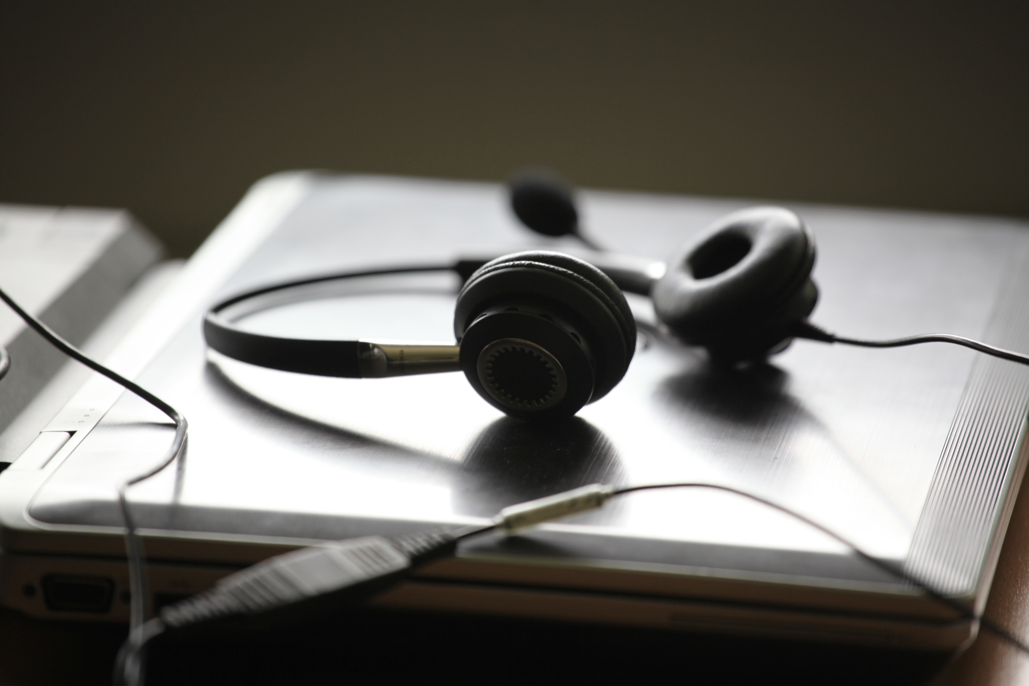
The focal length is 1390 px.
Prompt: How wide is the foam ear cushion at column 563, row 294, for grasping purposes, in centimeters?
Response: 5.3

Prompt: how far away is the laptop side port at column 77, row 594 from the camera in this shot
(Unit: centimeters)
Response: 39.1

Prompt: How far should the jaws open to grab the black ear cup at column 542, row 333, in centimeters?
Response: 5.6

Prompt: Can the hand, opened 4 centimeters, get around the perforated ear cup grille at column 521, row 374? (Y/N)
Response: Y

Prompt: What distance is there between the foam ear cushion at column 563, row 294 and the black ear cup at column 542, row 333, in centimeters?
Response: 1.3

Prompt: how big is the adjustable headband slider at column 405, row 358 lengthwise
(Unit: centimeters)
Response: 3.3

